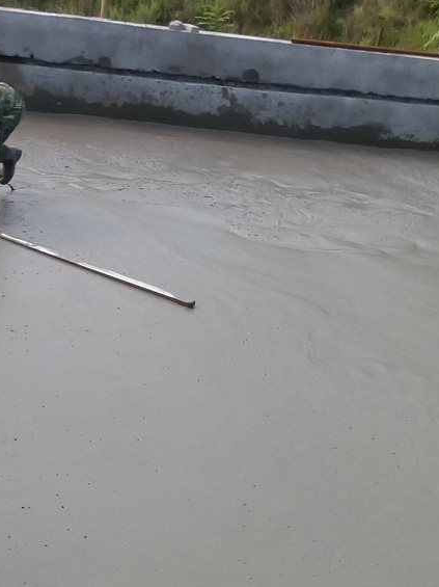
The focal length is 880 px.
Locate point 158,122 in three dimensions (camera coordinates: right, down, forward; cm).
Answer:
(-52, -146, 746)

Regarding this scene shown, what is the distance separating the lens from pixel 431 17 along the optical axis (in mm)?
10714

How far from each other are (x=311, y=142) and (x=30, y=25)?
8.33 ft

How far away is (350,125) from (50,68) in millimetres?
2577

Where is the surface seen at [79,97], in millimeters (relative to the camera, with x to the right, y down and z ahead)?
(-1181, -1655, 7345)

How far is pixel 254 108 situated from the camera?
24.4 feet

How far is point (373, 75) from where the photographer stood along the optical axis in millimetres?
7454

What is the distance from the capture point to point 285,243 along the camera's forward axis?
520 cm

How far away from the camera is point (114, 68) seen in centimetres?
733

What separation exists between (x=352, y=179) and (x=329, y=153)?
2.31 ft

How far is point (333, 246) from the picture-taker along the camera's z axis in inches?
206

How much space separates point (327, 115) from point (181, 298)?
12.1 feet

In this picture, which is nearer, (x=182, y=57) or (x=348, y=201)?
(x=348, y=201)

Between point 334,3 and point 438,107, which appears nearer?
point 438,107

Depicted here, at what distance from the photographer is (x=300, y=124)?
7.51 m

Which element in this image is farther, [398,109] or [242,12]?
[242,12]

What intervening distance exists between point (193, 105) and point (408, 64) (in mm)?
1843

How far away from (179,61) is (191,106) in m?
0.38

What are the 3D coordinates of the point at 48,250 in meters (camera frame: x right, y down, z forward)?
(-0.91, -0.23, 4.62)

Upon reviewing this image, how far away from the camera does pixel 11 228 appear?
194 inches

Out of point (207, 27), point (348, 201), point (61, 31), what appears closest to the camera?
point (348, 201)

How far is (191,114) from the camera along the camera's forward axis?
7.45 m

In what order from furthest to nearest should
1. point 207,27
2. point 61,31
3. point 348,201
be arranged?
point 207,27, point 61,31, point 348,201
